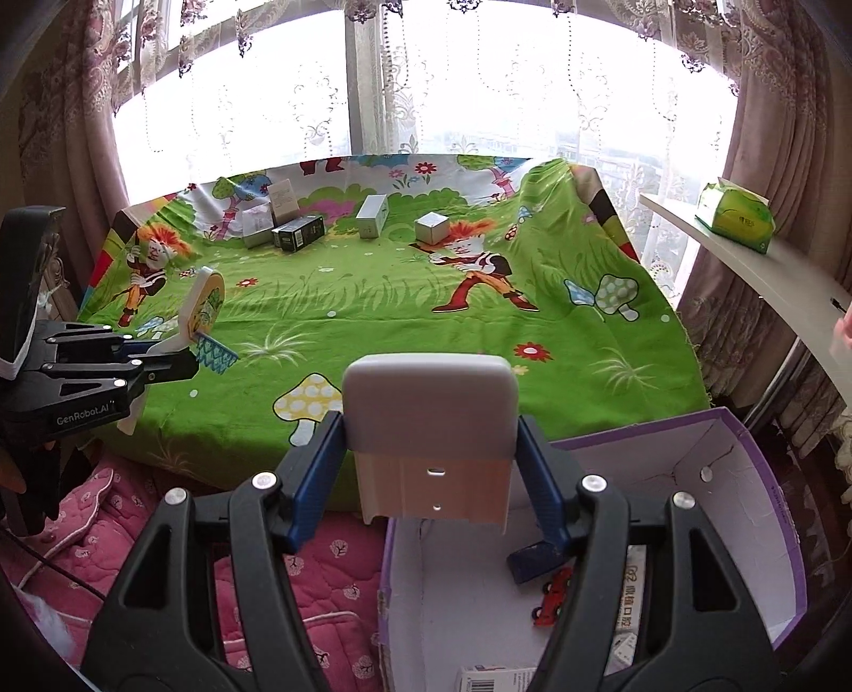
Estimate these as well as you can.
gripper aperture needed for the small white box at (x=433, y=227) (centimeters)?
Roughly 5.4 cm.
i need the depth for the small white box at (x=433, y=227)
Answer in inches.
Roughly 19.6 in.
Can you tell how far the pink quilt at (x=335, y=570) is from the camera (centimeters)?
Roughly 18.9 cm.
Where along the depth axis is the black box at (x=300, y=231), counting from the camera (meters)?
Roughly 0.518 m.
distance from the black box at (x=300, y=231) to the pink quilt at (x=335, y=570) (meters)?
Roughly 0.505 m.
